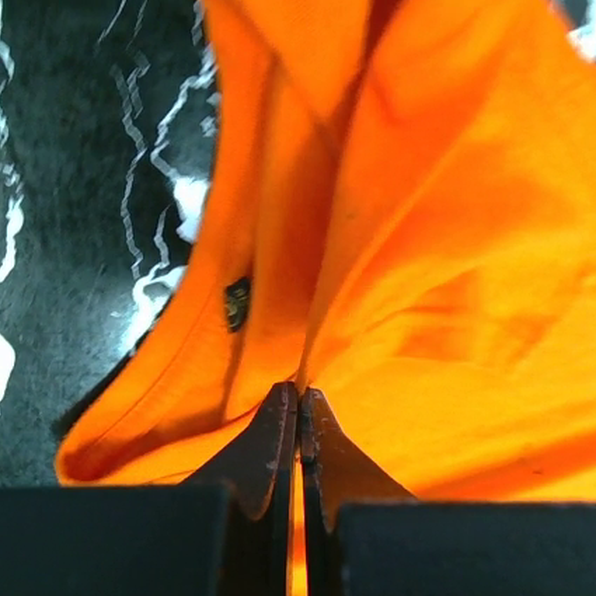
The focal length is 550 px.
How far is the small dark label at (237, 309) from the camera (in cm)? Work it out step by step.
Actual size ~ 1.8 cm
Edges: (237, 281), (237, 330)
Apparent size = 330 - 281 = 49 px
Depth = focal length * actual size / apparent size = 550 * 1.8 / 49 = 20.2 cm
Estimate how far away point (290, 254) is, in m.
0.195
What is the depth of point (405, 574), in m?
0.031
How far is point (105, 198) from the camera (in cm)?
16.4
